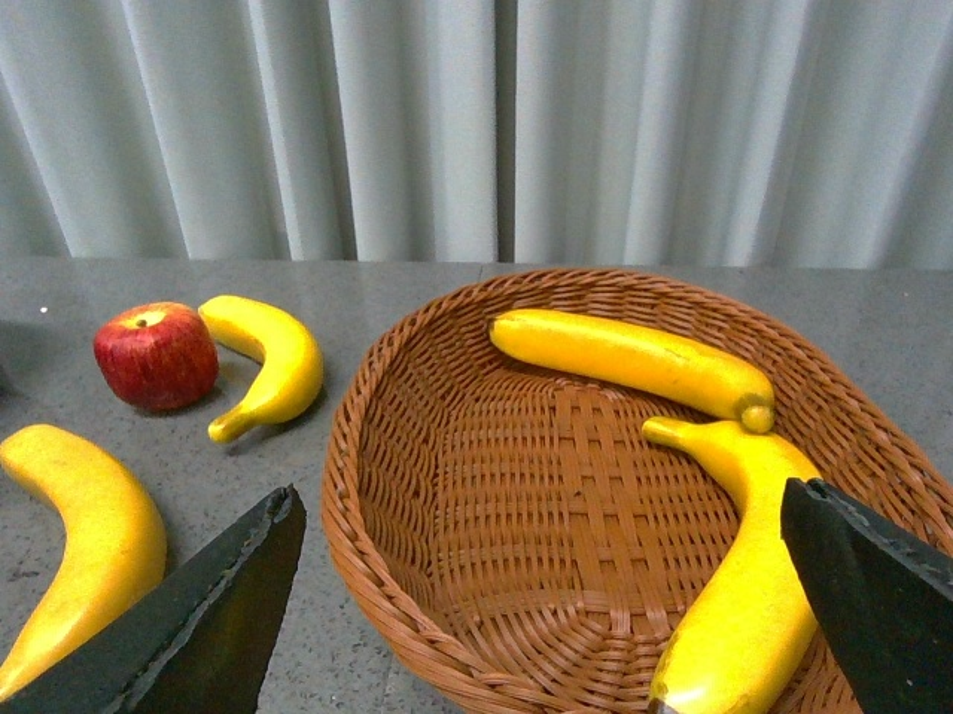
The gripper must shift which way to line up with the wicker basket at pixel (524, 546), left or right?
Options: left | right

right

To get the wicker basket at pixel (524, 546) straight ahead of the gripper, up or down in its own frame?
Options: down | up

down

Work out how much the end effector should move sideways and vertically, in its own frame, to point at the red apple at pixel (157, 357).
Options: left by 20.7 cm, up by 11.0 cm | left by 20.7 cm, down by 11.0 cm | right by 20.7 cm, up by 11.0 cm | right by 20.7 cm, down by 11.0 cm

left by 20.7 cm, down by 11.0 cm

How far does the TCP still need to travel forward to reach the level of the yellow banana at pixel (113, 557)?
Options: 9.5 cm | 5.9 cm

9.5 cm

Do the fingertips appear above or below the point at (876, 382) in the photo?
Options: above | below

below

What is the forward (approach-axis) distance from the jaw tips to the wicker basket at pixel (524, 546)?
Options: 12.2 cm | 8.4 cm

12.2 cm

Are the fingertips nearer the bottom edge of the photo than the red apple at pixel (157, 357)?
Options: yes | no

yes

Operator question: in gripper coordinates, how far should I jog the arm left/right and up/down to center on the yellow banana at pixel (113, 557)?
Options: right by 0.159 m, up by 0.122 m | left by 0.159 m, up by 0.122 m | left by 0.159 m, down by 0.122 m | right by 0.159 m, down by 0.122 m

left by 0.159 m, down by 0.122 m

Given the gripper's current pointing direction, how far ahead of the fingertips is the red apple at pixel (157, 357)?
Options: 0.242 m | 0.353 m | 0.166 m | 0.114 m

0.242 m

